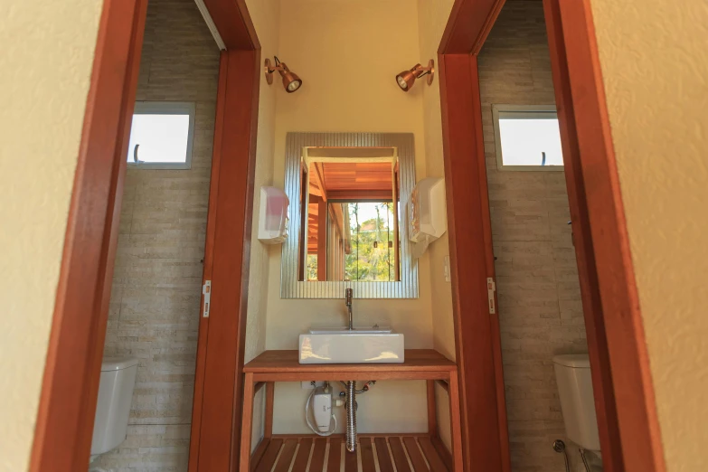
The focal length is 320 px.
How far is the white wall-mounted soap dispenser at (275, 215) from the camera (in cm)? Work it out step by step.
Opposite edges: (274, 187), (271, 243)
True span ≈ 31.0 cm
Span in the image = √((274 − 271)² + (243 − 187)²) = 56 px
Distance = focal length × true span ÷ span in the image = 320 × 31.0 ÷ 56 = 177.1 cm
